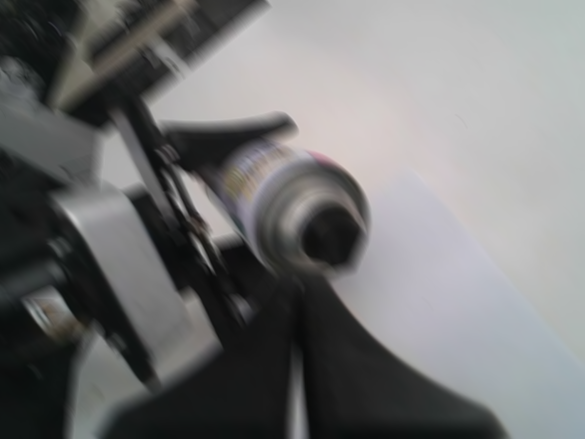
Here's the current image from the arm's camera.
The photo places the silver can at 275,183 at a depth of 206mm.
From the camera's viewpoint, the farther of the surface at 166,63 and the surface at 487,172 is the surface at 166,63.
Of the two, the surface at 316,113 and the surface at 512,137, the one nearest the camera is the surface at 512,137.
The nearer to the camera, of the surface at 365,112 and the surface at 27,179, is the surface at 365,112.
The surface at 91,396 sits 471mm from the camera.
